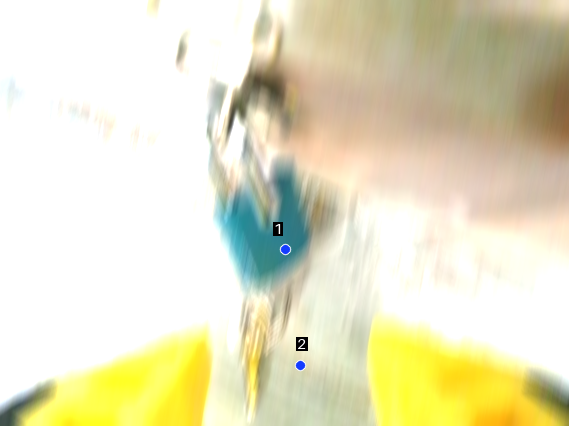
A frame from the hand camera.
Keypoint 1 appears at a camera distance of 0.093 m.
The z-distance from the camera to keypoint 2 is 0.103 m.
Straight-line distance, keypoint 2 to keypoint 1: 0.037 m.
